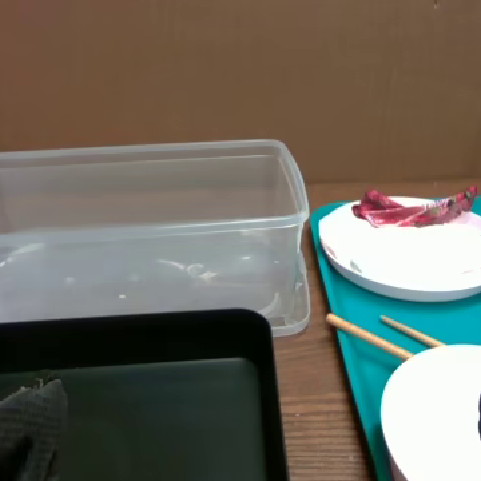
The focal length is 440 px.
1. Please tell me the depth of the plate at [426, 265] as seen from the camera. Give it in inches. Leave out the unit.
16.5
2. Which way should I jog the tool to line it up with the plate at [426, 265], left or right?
right
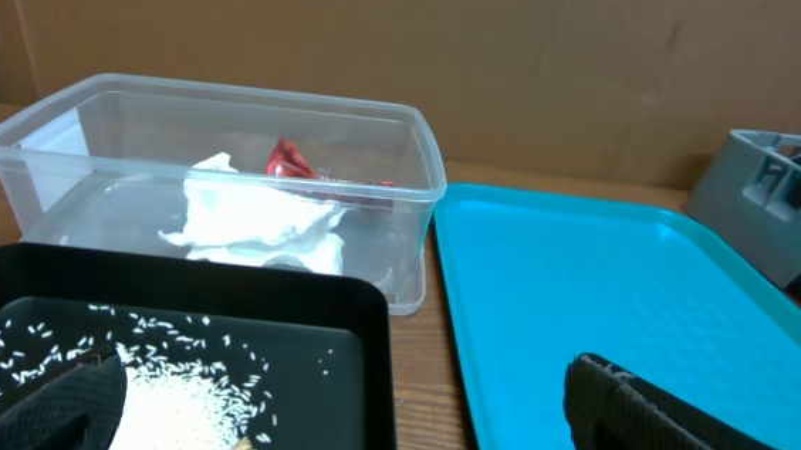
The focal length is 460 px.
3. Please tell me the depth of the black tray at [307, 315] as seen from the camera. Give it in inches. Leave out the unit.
12.8
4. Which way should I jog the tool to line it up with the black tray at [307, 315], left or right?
left
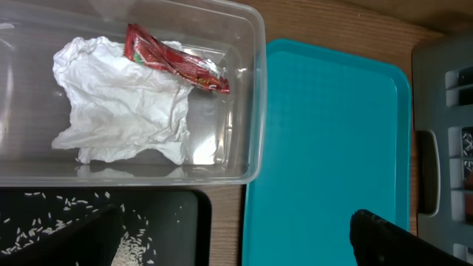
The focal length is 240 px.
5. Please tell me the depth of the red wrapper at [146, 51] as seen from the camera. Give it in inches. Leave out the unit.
11.1
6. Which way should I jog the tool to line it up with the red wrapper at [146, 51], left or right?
left
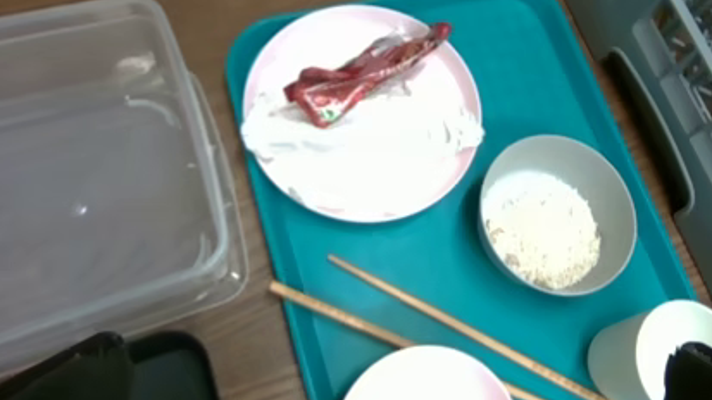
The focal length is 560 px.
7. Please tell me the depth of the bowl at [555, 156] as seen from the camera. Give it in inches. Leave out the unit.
17.3
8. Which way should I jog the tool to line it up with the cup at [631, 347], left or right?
right
